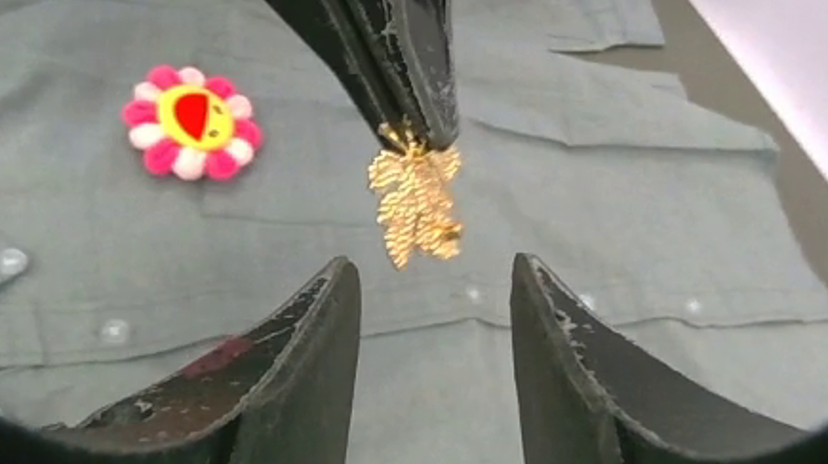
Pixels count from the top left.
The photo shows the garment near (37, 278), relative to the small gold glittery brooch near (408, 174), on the left.
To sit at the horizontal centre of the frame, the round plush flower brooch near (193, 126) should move right.
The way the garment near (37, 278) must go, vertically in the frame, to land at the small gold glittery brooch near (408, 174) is up.
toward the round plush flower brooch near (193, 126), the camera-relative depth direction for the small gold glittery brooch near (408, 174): farther
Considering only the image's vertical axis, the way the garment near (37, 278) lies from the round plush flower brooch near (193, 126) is down.
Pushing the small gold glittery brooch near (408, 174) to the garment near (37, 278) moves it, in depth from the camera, farther
